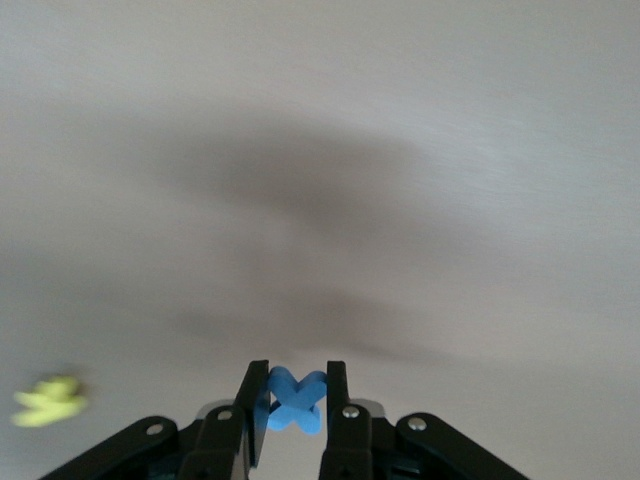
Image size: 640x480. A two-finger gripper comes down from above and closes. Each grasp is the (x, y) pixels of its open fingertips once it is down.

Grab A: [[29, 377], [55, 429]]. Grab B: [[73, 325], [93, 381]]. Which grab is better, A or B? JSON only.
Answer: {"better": "A", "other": "misses"}

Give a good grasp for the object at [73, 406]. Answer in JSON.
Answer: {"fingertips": [[21, 415], [99, 389]]}

